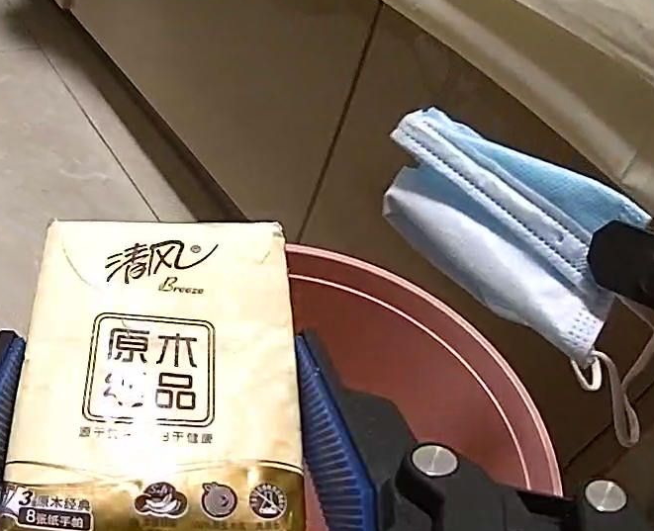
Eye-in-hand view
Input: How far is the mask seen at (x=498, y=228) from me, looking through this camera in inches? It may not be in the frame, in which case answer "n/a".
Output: 7.3 inches.
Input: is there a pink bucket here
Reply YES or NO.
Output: YES.
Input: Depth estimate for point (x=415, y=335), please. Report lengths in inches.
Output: 13.3 inches.
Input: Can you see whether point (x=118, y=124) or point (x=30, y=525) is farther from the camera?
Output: Point (x=118, y=124).
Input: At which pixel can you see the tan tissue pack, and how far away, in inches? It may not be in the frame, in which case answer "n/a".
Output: (x=156, y=387), 4.0 inches
